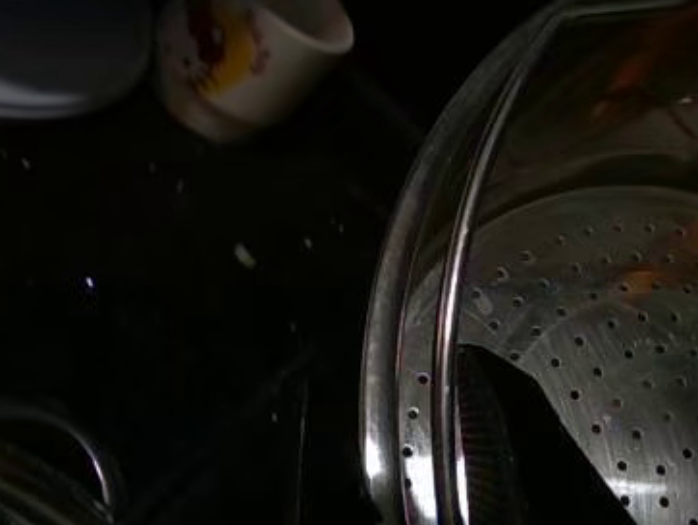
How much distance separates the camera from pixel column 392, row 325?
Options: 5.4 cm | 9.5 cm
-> 9.5 cm
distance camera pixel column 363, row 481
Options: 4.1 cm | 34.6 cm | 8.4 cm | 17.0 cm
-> 8.4 cm
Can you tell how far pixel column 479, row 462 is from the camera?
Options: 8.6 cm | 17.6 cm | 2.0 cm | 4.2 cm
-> 8.6 cm
